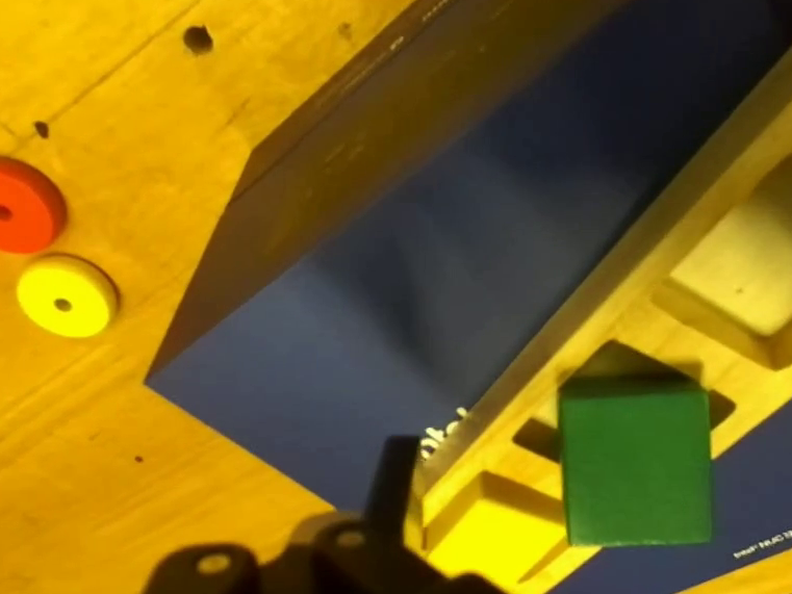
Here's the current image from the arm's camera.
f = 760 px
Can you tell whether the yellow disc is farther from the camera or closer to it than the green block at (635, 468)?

farther

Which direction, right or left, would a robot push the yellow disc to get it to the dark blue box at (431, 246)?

right

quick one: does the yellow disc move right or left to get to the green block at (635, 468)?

right

